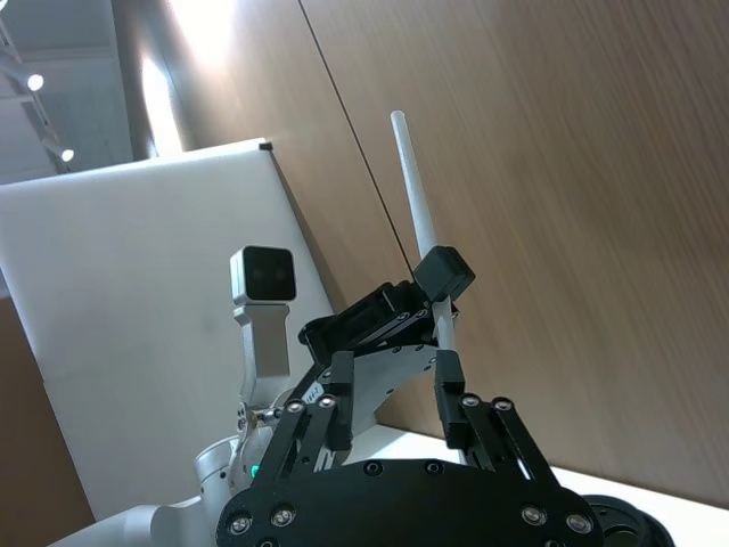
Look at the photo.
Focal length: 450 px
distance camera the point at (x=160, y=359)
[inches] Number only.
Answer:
29.3
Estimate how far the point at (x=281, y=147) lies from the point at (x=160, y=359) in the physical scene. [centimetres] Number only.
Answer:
42.5
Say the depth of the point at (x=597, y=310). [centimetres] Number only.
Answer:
40.0
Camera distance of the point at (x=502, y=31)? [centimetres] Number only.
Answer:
38.2
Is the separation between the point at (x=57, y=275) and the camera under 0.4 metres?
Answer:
No.
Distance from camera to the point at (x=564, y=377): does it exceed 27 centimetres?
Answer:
Yes.
